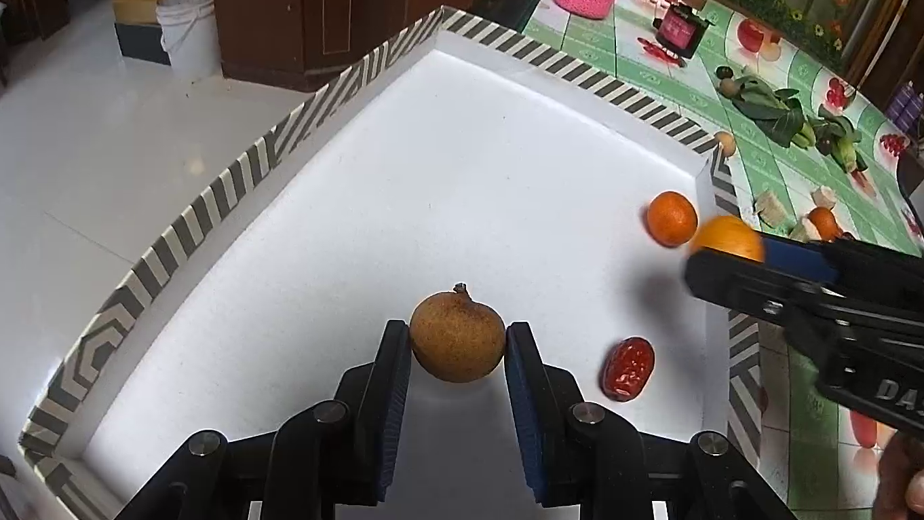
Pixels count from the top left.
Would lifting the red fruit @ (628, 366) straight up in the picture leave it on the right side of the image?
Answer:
yes
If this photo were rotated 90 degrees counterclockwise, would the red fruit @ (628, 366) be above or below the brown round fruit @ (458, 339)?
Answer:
above
